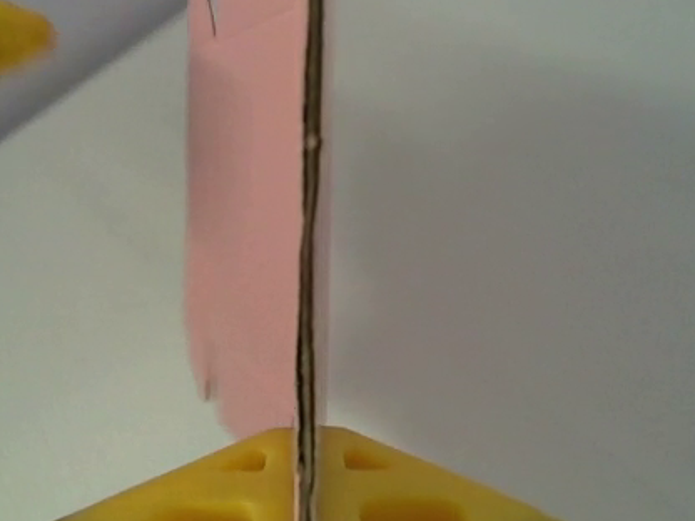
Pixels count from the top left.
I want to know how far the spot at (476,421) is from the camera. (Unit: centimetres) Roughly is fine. 35
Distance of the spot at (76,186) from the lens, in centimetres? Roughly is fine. 59
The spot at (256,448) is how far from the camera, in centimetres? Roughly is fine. 8
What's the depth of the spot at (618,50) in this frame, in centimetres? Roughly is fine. 49
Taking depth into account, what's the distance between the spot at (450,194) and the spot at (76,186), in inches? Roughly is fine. 14
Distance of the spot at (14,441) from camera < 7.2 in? No.
